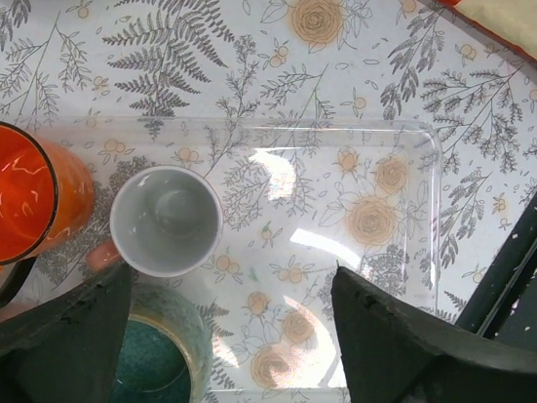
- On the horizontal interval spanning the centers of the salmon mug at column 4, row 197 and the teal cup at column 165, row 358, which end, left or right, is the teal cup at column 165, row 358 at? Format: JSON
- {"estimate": "right"}
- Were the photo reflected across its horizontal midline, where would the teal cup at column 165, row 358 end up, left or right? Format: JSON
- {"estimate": "left"}
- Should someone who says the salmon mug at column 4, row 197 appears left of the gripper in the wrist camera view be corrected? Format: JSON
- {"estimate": "no"}
